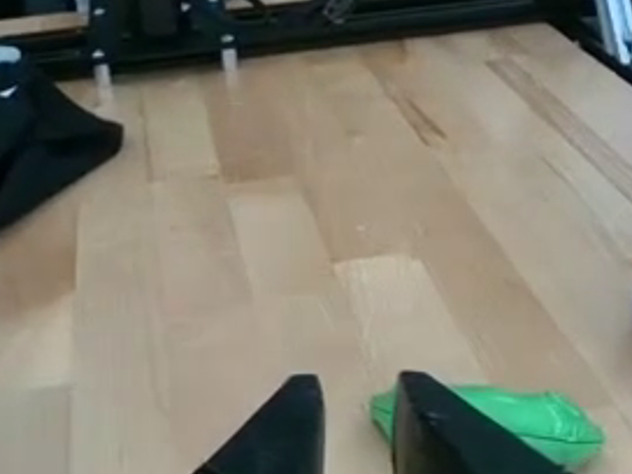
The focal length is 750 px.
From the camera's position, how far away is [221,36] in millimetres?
649

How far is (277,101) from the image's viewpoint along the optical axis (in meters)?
0.595

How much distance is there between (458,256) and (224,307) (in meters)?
0.134

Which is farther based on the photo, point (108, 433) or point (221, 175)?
point (221, 175)

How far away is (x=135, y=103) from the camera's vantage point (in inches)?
23.55

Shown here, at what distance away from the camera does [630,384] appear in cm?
34.0

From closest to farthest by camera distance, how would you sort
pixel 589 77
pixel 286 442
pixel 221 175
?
pixel 286 442
pixel 221 175
pixel 589 77

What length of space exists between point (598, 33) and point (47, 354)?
54.1 cm

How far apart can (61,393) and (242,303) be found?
10.2cm

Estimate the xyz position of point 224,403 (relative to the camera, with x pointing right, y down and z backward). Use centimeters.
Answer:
(-4.2, 7.5, -33.5)

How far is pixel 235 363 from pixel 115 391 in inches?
2.27

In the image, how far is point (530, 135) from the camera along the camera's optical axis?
538mm

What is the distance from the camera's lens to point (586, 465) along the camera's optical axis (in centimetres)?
30.3

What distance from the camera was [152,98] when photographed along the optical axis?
1.987 feet

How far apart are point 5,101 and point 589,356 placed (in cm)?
41.5

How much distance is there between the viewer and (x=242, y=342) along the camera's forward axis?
1.205 ft

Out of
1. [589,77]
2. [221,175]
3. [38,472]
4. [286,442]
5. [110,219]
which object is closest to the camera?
[286,442]

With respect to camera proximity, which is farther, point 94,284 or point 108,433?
point 94,284

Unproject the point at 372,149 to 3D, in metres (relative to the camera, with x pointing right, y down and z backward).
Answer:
(0.039, -0.060, -0.527)

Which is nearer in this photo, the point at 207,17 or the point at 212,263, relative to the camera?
the point at 212,263

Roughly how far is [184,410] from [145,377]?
0.031m

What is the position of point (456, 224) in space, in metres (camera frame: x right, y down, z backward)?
(0.082, -0.007, -0.448)

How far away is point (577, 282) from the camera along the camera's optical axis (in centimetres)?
40.2
